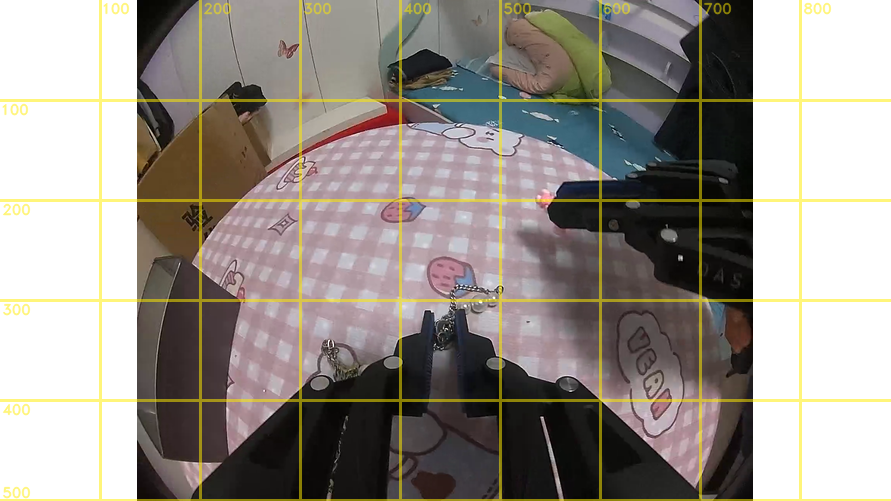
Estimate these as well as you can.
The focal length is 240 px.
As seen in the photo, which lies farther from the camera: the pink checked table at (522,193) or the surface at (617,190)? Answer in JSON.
{"value": "pink checked table at (522,193)"}

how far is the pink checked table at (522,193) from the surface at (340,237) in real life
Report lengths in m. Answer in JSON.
{"value_m": 0.145}

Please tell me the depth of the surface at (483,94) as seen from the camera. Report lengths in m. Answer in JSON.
{"value_m": 0.981}

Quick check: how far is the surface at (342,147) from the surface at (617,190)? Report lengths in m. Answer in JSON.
{"value_m": 0.265}

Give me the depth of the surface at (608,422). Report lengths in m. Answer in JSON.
{"value_m": 0.044}

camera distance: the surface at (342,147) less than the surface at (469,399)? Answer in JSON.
{"value": false}

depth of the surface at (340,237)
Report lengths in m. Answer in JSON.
{"value_m": 0.163}

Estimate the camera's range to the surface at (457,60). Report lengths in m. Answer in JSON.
{"value_m": 1.236}

